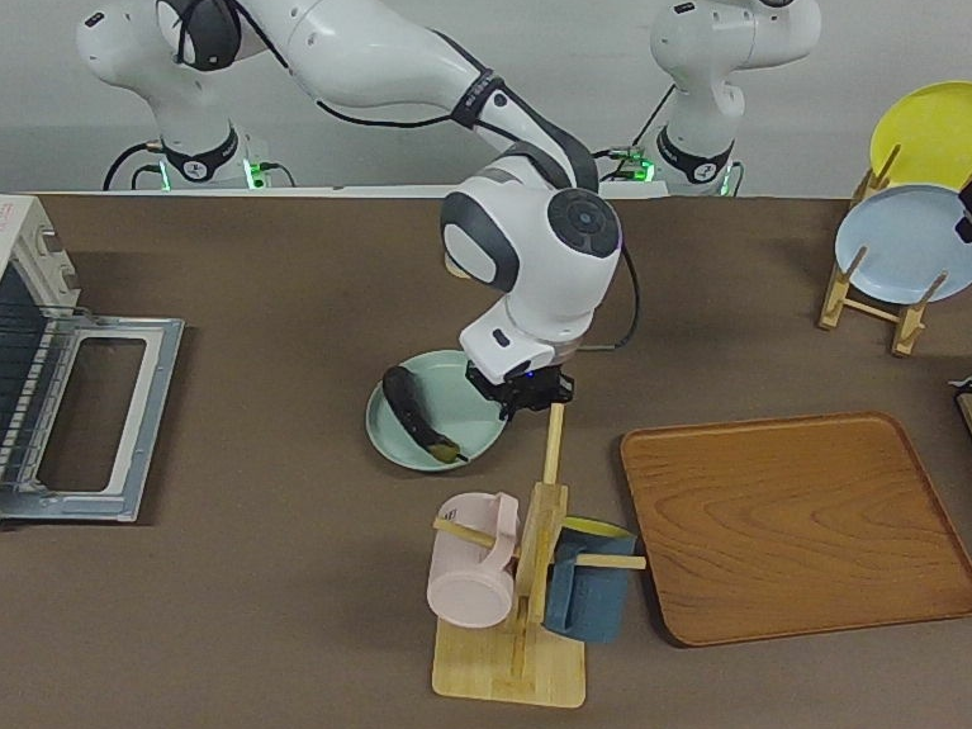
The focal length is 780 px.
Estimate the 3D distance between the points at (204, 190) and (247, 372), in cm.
37.7
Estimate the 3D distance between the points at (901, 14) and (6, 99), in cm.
199.7
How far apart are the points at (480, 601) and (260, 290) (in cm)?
61.8
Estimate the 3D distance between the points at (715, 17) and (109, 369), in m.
0.97
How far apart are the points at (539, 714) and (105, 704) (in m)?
0.45
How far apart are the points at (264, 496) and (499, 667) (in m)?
0.34
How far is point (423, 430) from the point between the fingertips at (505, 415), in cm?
10.3
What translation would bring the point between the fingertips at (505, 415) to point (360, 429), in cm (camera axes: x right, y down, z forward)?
-18.3, 2.1, 3.3
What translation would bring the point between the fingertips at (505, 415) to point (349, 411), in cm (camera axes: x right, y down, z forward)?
-19.9, -0.1, 4.9
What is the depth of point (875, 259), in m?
1.08
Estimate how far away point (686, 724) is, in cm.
80.1
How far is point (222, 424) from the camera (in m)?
1.00
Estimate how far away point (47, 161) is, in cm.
193.1
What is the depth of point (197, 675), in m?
0.83
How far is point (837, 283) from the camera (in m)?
1.12
